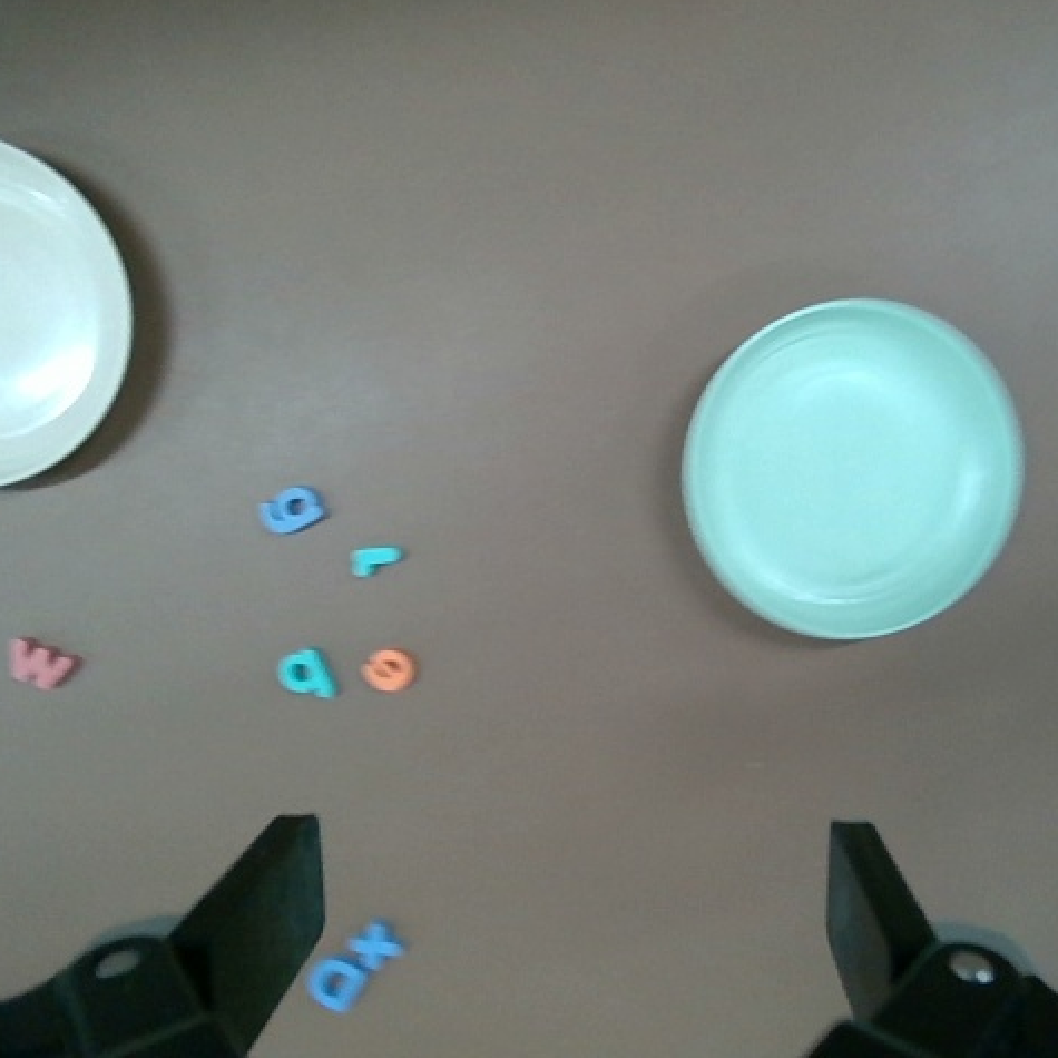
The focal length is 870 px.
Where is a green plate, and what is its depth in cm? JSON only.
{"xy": [854, 435], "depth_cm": 52.8}
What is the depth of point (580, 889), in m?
0.55
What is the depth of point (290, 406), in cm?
51.8
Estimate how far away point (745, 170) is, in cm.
51.7
